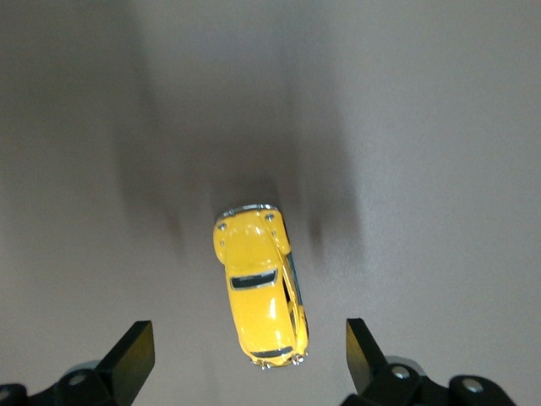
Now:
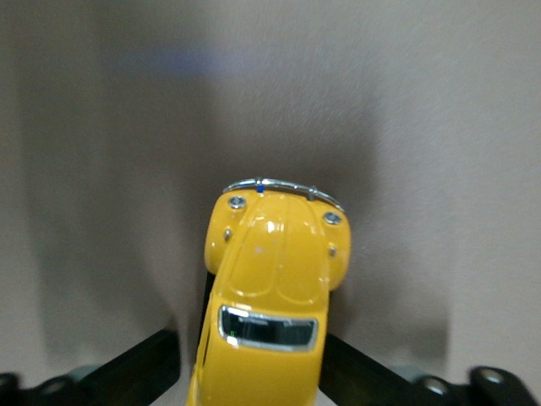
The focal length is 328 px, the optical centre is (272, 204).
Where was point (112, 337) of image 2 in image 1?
out of view
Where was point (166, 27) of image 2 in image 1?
out of view
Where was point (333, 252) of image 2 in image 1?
moved
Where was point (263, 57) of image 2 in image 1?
out of view
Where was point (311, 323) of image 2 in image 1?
moved
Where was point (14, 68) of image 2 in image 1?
out of view
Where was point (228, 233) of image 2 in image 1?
moved
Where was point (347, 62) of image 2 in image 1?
out of view
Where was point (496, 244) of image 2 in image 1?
out of view
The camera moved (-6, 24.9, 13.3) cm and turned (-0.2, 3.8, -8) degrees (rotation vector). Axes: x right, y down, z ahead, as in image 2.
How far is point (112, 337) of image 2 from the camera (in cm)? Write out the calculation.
Same point in image 1: out of view, so can't triangulate
Estimated depth ≈ 13.5 cm
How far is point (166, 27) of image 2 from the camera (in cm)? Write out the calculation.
Same point in image 1: out of view, so can't triangulate
Estimated depth ≈ 11.6 cm
